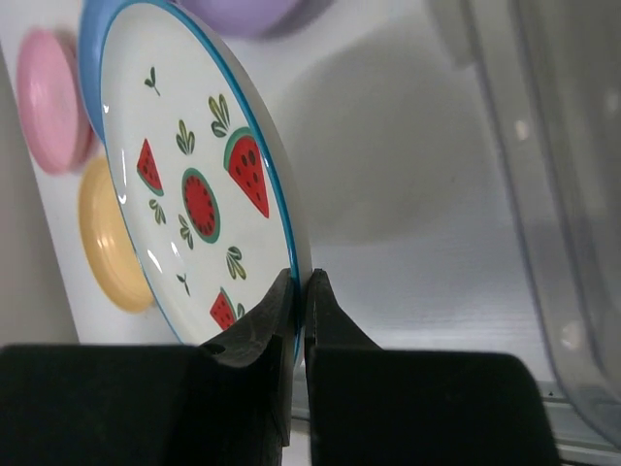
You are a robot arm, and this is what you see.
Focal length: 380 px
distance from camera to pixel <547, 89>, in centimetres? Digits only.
20.8
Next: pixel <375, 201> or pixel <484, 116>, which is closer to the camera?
pixel <484, 116>
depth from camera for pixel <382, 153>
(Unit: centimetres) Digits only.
27.1
